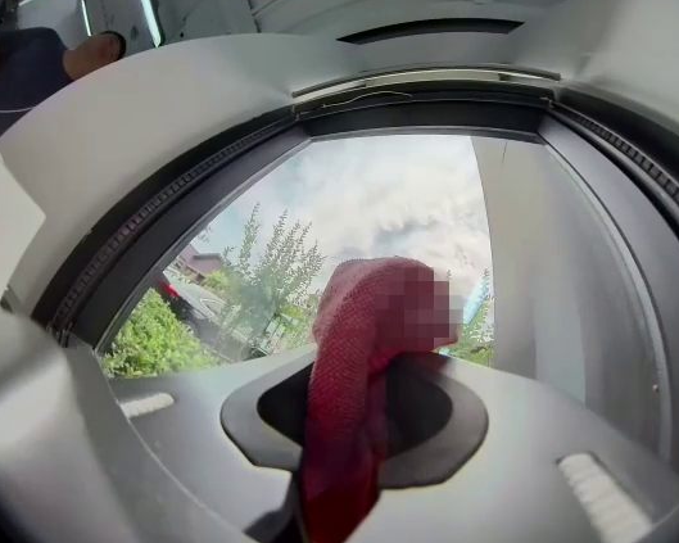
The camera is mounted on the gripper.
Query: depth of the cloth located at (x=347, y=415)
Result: 7.0 centimeters.
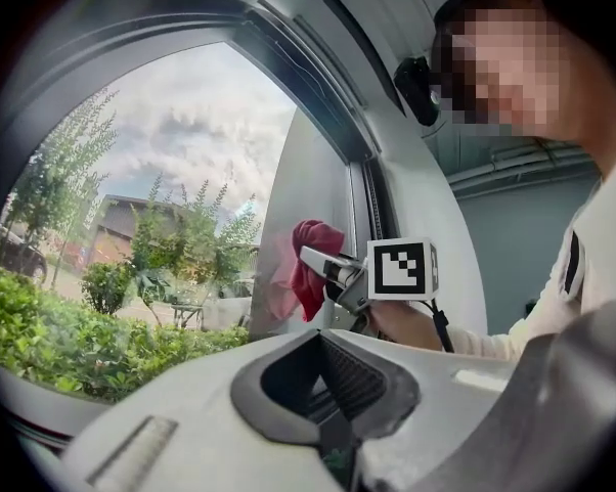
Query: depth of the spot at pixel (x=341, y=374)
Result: 7.3 centimeters.
